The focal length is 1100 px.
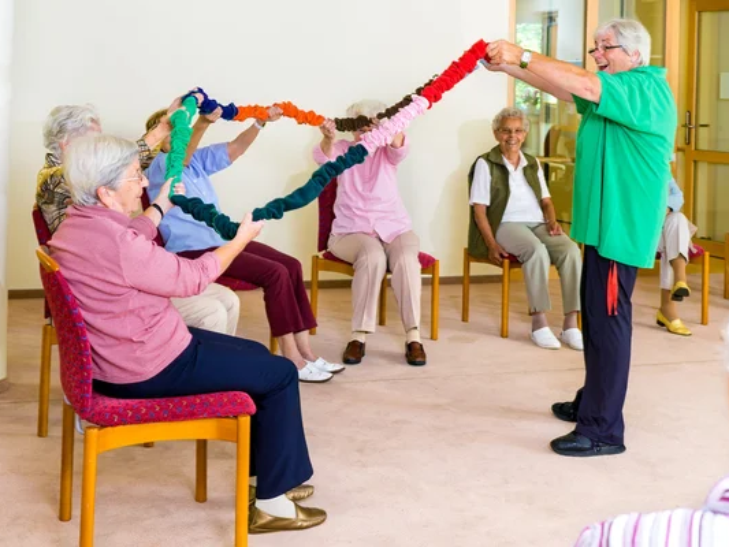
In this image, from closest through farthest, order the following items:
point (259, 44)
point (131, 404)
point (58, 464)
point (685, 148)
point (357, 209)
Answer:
point (131, 404), point (58, 464), point (357, 209), point (259, 44), point (685, 148)

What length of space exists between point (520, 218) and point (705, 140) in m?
2.62

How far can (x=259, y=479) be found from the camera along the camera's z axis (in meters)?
3.28

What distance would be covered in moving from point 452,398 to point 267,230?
267cm

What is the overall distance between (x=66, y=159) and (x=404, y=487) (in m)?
1.55

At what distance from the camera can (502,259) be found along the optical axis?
6107 millimetres

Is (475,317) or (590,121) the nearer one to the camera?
(590,121)

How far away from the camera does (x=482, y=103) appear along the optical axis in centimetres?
746

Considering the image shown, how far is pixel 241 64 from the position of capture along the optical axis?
6.92 metres

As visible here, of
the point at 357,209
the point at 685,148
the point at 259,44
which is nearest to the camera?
the point at 357,209

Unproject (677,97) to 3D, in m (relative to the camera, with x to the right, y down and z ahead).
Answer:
(2.32, -1.30, 8.11)

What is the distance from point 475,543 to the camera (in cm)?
325

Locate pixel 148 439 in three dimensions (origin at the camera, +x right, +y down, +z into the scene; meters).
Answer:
(-0.59, 0.46, 3.01)

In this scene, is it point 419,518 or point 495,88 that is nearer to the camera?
point 419,518

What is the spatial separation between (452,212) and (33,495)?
14.4 feet

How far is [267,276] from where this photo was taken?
494 cm

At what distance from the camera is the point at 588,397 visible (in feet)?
13.6

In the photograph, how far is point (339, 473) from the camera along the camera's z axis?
3.84m

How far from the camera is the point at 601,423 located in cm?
409

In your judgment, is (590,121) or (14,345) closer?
(590,121)

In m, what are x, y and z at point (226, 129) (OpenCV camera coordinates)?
(-0.86, -0.90, 6.86)

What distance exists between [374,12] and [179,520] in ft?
14.9

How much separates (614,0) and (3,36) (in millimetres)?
4618
